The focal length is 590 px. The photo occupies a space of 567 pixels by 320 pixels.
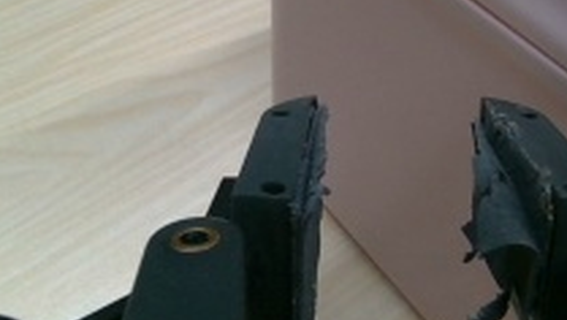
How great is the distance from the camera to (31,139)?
0.829ft

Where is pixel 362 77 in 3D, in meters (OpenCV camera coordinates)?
(0.023, -0.024, 0.166)

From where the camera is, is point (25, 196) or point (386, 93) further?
point (25, 196)

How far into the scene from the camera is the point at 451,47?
127 millimetres

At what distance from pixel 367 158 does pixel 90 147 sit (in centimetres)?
12.4

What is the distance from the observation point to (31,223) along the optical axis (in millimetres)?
228

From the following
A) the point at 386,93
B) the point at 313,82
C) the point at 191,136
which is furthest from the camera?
the point at 191,136

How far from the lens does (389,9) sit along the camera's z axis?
0.455ft

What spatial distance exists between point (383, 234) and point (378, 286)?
0.025m

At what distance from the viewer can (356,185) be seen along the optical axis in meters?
0.198

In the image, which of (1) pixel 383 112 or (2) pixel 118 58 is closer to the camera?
(1) pixel 383 112

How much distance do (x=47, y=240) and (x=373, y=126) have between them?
12.8 centimetres

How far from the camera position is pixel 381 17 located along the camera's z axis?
143 mm

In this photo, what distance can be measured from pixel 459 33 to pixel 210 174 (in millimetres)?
141

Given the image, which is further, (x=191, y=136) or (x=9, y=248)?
(x=191, y=136)

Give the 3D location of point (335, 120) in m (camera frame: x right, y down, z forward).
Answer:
(0.017, -0.013, 0.192)

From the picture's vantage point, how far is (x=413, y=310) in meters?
0.207

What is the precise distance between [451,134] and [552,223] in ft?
0.232

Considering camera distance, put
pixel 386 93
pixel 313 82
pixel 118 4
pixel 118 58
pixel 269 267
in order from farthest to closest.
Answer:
pixel 118 4 > pixel 118 58 > pixel 313 82 > pixel 386 93 > pixel 269 267

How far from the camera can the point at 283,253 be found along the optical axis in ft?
0.251

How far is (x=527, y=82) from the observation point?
11.1 centimetres

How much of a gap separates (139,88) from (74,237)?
77 mm

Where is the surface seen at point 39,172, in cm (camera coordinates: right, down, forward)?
(-9.4, 0.4, 24.2)
